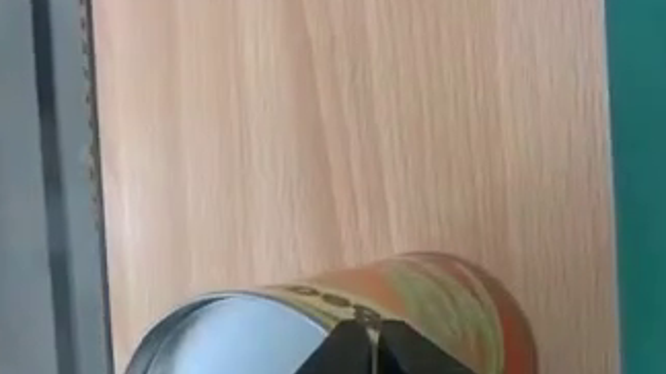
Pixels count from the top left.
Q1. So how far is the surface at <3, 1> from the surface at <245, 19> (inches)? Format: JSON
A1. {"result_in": 72.5}

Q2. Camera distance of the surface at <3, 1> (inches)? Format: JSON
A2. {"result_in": 71.1}

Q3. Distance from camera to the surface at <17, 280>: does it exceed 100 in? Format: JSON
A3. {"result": false}

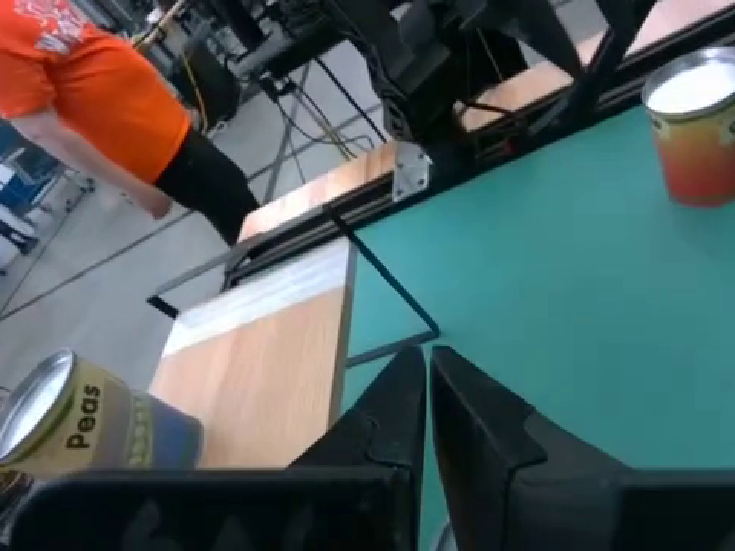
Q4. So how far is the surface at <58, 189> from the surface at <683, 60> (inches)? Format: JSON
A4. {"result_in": 237.8}

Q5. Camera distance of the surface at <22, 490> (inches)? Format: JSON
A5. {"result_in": 95.1}

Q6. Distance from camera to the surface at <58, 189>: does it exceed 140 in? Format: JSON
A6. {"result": true}

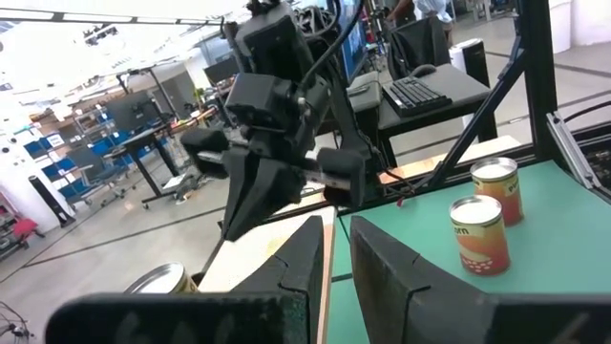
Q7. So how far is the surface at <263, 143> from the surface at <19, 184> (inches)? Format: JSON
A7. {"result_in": 245.9}

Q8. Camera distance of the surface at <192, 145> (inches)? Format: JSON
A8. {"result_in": 12.3}

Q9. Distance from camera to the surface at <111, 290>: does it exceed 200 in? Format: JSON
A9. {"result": false}

